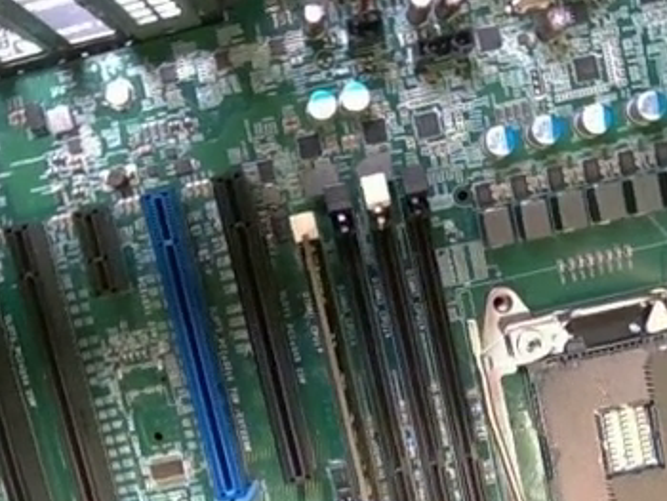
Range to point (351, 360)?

21.4cm

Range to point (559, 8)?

20.4cm

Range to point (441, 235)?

21.6cm

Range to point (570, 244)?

21.6cm

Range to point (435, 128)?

21.5cm

